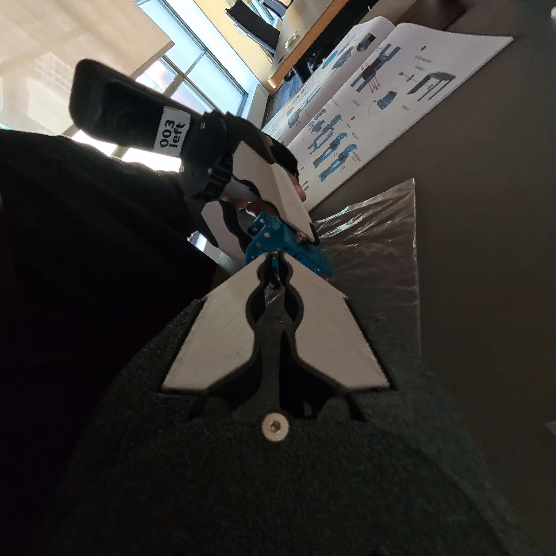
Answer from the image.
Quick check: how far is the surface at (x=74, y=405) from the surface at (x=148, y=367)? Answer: Best guess: 0.237 m.
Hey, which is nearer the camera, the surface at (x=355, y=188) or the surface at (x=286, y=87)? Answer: Pretty sure it's the surface at (x=355, y=188).
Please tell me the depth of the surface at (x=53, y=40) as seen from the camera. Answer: 1.859 m, roughly.
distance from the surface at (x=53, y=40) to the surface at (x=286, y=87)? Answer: Roughly 2.839 m in a straight line.
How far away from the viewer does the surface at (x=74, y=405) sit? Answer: Roughly 0.221 m.
